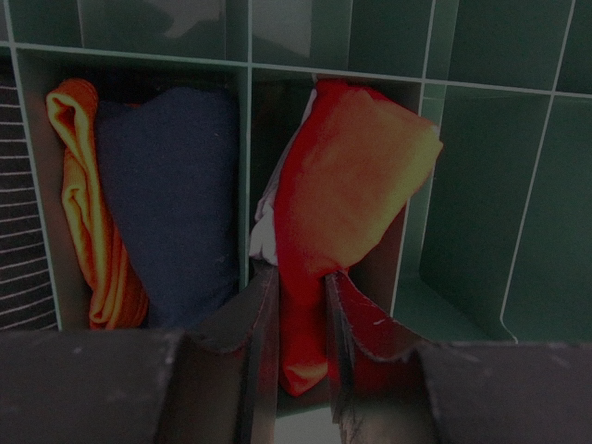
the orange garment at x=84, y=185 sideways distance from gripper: left 7.2 centimeters
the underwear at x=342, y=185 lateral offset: right 1.3 centimeters
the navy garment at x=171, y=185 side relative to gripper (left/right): left
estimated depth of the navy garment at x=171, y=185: 11.4 centimeters
